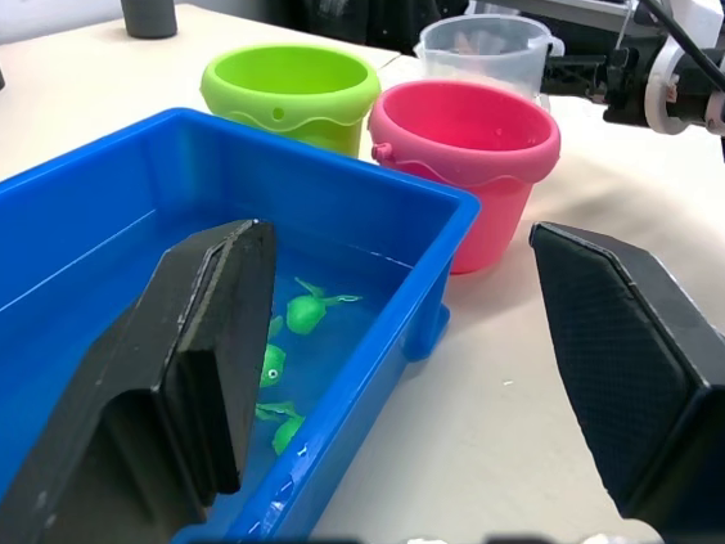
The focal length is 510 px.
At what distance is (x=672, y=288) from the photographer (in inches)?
2.54

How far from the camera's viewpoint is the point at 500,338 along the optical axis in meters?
0.292

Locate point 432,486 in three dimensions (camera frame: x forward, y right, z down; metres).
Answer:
(0.219, 0.030, 0.092)

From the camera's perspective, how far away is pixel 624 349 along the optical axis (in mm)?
65

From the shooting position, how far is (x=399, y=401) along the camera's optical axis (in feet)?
0.825

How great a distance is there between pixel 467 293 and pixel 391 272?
0.077m

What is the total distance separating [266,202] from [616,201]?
0.313 metres

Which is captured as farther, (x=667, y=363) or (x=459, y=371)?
(x=459, y=371)

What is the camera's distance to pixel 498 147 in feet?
1.109

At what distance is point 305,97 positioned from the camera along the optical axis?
0.966ft

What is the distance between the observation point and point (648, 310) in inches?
2.42

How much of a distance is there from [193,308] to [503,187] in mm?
231

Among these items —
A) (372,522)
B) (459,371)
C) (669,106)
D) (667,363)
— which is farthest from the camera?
(669,106)

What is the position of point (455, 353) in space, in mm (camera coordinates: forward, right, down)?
(281, 51, 44)

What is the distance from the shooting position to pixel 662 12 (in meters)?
0.292

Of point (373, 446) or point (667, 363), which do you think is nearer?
point (667, 363)

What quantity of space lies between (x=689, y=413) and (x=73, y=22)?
0.871m

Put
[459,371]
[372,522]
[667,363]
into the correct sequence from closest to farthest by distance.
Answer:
[667,363]
[372,522]
[459,371]

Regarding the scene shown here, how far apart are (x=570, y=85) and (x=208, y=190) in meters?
0.284

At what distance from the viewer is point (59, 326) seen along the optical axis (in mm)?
264

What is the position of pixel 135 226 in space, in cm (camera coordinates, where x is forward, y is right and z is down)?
(29.4, -13.1, -2.6)

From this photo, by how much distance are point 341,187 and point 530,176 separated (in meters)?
0.103

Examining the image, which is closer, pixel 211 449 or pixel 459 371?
pixel 211 449
